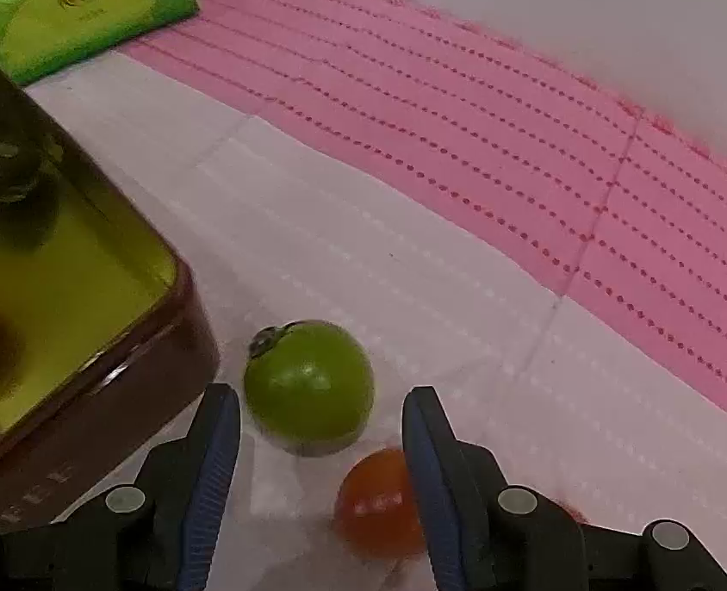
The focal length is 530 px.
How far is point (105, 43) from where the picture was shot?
10.04 inches

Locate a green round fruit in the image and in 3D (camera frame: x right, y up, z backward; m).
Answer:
[309,389], at (-0.013, -0.024, -0.132)

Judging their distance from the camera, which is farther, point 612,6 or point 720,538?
point 612,6

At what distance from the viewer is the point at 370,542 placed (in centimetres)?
12.7

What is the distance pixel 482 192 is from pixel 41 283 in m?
0.179

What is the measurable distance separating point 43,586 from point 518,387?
0.480ft

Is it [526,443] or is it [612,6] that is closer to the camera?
[526,443]

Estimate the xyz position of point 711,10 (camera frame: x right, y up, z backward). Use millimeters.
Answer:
(177, 135, -193)

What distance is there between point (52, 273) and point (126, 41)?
169 millimetres

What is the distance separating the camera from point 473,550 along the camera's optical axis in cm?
7.5

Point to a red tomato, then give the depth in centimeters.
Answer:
(378, 503), 12.6 centimeters

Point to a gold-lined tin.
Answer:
[144, 247]

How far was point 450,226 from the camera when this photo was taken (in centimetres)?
20.3

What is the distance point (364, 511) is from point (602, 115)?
0.743 ft

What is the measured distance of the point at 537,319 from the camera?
183 mm

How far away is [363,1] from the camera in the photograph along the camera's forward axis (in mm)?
293

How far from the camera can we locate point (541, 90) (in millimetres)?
253

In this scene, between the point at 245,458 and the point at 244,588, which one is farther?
the point at 245,458

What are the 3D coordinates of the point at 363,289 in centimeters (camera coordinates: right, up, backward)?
(0.0, 0.2, -18.5)

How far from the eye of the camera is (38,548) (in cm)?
6.7
